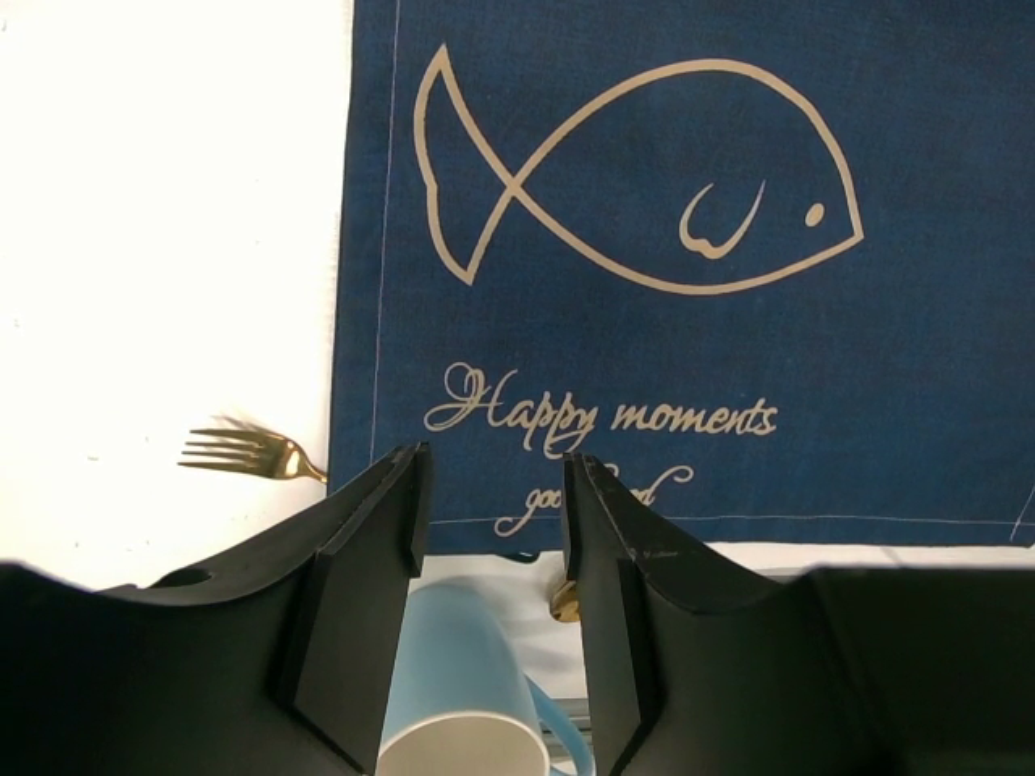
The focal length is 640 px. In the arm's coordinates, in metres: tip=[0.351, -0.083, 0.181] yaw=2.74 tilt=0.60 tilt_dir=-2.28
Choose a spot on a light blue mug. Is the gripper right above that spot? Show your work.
Light blue mug: pixel (461, 687)
Spot straight below the gripper: (436, 321)
Gap right in the picture ~ 0.000 m
Gap up in the picture ~ -0.147 m
Picture right, in the arm's axes = (cos(yaw), sin(yaw)) = (cos(2.74), sin(2.74)) = (-0.920, 0.391)
Picture up, in the arm's axes = (-sin(yaw), cos(yaw)) = (-0.391, -0.920)
Move = gap right * picture right + gap up * picture up = 0.000 * (-0.920, 0.391) + (-0.147) * (-0.391, -0.920) = (0.057, 0.135) m
Goal = tip + move = (0.351, -0.083) + (0.057, 0.135) = (0.408, 0.052) m
Length of the move = sqrt(0.057**2 + 0.135**2) = 0.147 m
Lined up (within 0.02 m)? 0.147 >= 0.02, so no
